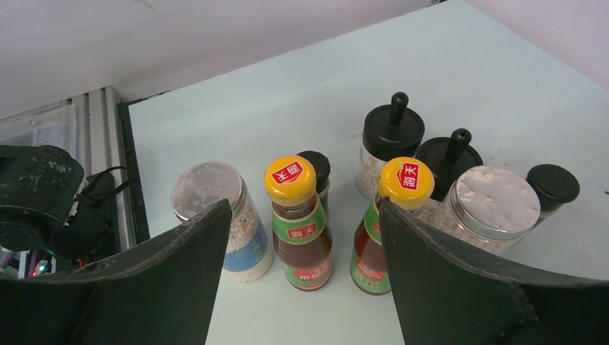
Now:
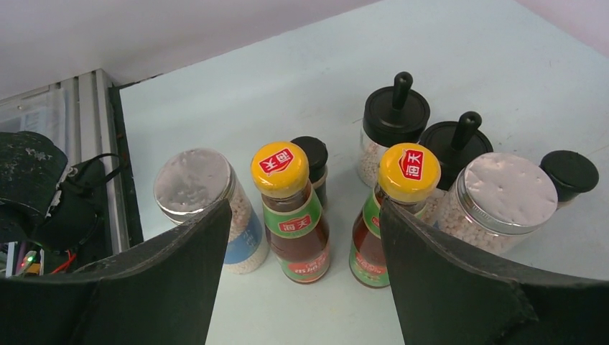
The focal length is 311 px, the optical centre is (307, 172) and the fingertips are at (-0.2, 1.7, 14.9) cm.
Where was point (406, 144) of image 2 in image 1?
[403, 158]
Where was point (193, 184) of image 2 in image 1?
[207, 194]
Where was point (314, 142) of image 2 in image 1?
[317, 156]
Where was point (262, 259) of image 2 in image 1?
[267, 268]
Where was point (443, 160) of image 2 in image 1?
[437, 173]
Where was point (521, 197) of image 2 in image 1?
[507, 206]
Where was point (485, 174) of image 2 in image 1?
[475, 185]
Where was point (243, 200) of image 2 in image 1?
[251, 210]
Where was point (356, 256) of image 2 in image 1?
[357, 263]
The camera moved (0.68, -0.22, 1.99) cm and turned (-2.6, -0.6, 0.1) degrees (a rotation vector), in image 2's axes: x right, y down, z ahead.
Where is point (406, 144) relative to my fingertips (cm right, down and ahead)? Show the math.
In image 1: (403, 158)
Lens distortion: small
With the camera's turn undone = (403, 158) rotated by (2.6, 0.6, -0.1) degrees = (407, 144)
Parallax in x = 407 - 406 = 1 px, too small to triangulate
Estimated depth ≈ 17.6 cm
Right of the camera = (x - centre x) * depth / focal length = (406 - 307) * 17.6 / 311 = 5.6 cm
Down from the camera = (y - centre y) * depth / focal length = (144 - 172) * 17.6 / 311 = -1.6 cm
From the fingertips = (right, down, depth) - fingertips = (5.6, -1.6, 17.6) - (-0.2, 1.7, 14.9) = (5.8, -3.3, 2.7) cm
Is that point where the fingertips would close? no
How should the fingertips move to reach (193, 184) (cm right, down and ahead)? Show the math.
In image 1: (207, 194)
Lens distortion: small
With the camera's turn undone = (207, 194) rotated by (2.6, 0.6, -0.1) degrees = (211, 180)
Parallax in x = 211 - 193 = 18 px
Pixels from centre = 211 - 307 = -96 px
Depth = (focal length * move right - pixels from centre * move ahead) / parallax = (311 * 0.68 - (-96) * 1.99) / 18 = (211.48 - (-191.04)) / 18 = 402.52 / 18 = 22.4 cm
Right of the camera = (x - centre x) * depth / focal length = (193 - 307) * 22.4 / 311 = -8.2 cm
Down from the camera = (y - centre y) * depth / focal length = (184 - 172) * 22.4 / 311 = 0.9 cm
From the fingertips = (right, down, depth) - fingertips = (-8.2, 0.9, 22.4) - (-0.2, 1.7, 14.9) = (-8.0, -0.8, 7.5) cm
Is that point where the fingertips would close? no
